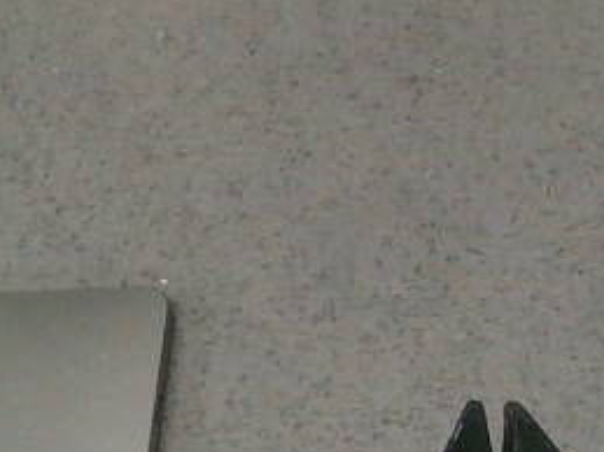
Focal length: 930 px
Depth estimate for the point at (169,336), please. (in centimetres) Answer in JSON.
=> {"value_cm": 35.0}
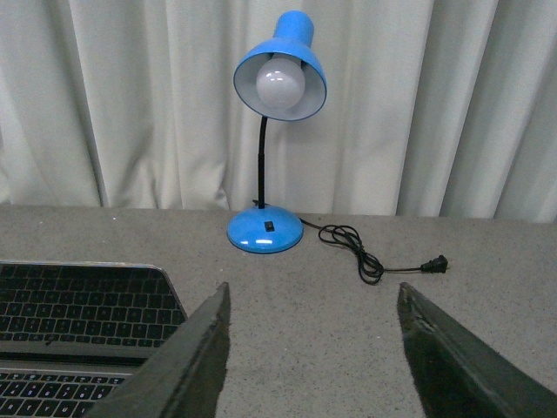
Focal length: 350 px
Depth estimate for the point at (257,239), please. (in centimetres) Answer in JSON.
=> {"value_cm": 60.1}
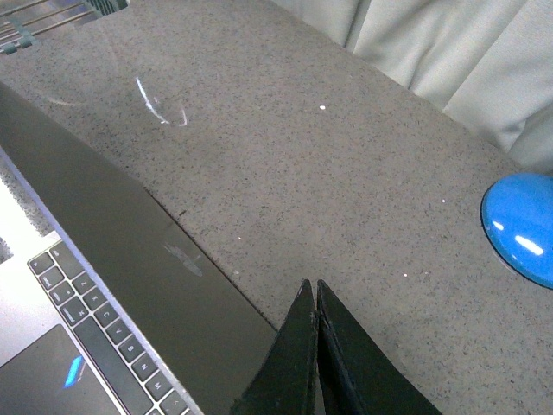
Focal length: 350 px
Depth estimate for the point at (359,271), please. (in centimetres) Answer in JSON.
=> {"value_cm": 33.4}
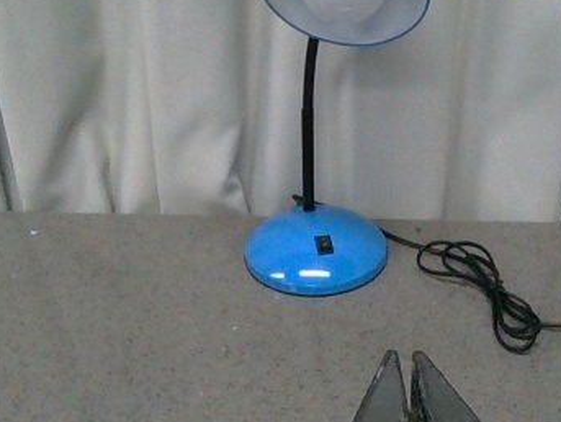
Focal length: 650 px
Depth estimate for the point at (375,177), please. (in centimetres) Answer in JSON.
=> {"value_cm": 68.6}
